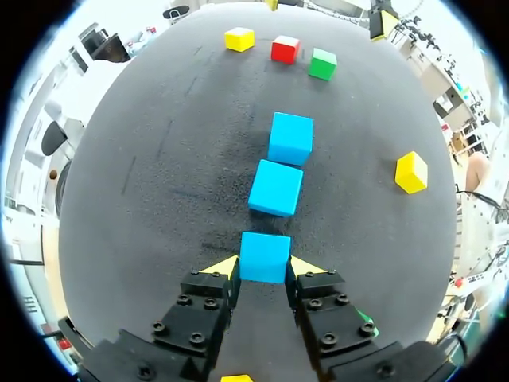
Input: From the camera, how far is the small blue cube at pixel (264, 252)?
Output: 3.7 in
Input: The small blue cube at pixel (264, 252) width?
Output: 1.1 in
